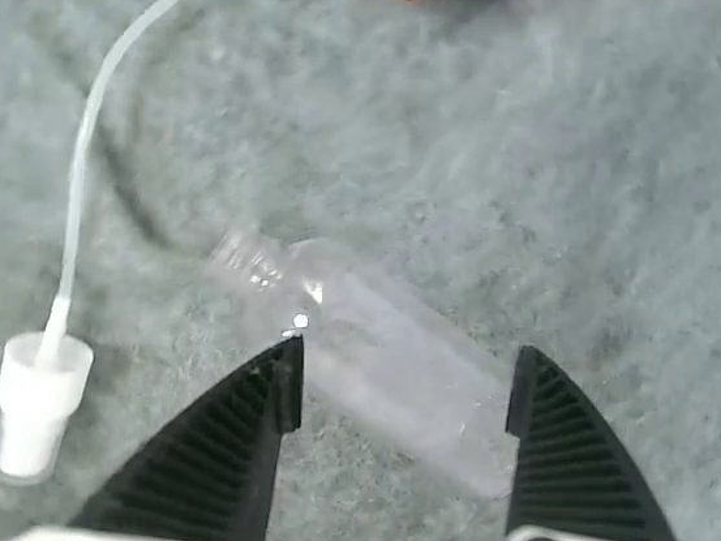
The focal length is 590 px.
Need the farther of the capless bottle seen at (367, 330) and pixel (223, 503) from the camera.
The capless bottle seen at (367, 330).
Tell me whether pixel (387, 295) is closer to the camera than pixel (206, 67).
No.
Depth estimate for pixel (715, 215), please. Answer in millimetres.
212 millimeters.
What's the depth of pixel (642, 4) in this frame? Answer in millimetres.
189 millimeters.
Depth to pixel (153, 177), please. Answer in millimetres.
178 millimeters.
